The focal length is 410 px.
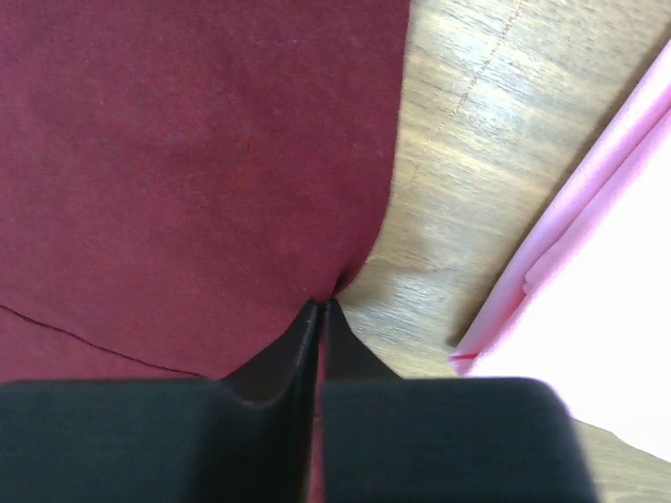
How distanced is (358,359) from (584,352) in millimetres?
89

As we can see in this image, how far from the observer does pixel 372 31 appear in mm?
109

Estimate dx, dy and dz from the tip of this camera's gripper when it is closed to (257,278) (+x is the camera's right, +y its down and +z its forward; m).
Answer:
(-0.022, -0.011, -0.006)

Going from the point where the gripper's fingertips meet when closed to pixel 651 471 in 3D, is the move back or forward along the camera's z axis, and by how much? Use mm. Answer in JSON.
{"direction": "forward", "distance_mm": 33}

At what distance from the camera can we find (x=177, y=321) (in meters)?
0.151

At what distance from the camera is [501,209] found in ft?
0.426

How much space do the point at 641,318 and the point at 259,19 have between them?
0.466 feet

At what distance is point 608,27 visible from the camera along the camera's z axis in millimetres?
105

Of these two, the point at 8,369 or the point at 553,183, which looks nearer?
the point at 553,183

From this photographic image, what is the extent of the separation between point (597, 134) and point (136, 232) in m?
0.146

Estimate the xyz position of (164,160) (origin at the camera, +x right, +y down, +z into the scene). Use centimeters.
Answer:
(-5.4, -2.9, 12.6)

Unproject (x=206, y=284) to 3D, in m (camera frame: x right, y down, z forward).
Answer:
(-0.047, 0.011, 0.145)

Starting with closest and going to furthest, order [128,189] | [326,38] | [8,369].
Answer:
[326,38] < [128,189] < [8,369]

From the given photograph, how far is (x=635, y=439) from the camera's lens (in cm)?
14.4

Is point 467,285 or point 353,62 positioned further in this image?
point 467,285

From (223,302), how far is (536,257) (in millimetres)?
107

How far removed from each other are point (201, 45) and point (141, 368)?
121 mm

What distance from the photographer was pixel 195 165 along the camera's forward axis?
12.7 cm

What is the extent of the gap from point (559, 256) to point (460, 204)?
32 mm

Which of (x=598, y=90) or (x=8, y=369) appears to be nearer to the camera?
(x=598, y=90)

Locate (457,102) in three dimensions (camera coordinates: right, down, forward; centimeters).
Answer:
(3.4, -4.3, 11.6)

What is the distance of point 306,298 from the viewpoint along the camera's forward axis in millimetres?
146

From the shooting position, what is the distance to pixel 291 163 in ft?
0.414

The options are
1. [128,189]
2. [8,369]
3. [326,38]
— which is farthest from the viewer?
[8,369]

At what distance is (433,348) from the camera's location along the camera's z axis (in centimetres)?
15.8

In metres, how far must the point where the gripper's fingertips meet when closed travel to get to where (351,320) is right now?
0.014

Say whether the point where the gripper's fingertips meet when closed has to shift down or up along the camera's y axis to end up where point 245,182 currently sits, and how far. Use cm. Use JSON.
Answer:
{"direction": "up", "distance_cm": 4.2}
